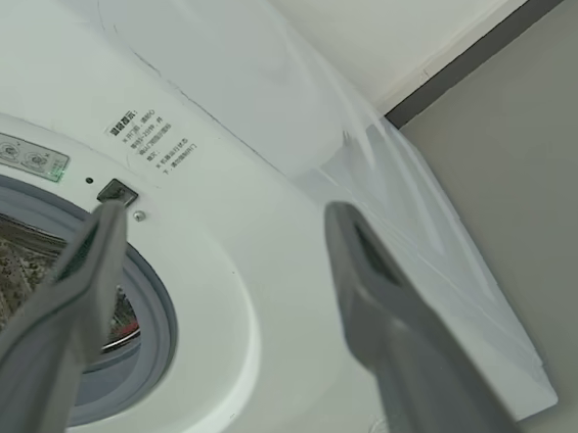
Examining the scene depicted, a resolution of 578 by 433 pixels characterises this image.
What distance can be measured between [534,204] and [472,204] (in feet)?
0.300

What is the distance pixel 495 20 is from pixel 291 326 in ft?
2.306

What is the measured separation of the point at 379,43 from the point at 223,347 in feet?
2.109

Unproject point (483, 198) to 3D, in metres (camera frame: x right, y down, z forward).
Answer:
(0.276, -0.027, 0.769)

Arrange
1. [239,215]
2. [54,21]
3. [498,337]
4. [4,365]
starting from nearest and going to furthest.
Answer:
[4,365], [54,21], [239,215], [498,337]

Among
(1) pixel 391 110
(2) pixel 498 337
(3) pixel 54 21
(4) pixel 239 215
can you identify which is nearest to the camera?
(3) pixel 54 21

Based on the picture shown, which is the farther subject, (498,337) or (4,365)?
(498,337)

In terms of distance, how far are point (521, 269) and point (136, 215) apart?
1.654ft

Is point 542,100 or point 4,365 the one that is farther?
point 542,100

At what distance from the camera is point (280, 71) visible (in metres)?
0.505

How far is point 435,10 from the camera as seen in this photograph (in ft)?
2.828

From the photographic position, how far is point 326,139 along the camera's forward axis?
474 mm

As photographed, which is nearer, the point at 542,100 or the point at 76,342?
the point at 76,342

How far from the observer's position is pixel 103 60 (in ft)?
0.860

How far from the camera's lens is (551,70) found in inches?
31.69

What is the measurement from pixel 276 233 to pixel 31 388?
287 millimetres

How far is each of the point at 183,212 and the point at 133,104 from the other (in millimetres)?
84

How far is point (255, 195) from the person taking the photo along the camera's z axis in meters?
0.330

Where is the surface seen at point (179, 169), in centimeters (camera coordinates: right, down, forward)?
(-6.9, -3.0, 31.0)

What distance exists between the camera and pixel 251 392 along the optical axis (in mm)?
468

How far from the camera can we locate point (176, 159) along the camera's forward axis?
30.6 centimetres

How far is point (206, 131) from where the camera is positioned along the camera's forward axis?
0.297 meters

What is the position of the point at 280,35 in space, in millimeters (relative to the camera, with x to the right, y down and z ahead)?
(-11, -232, 637)
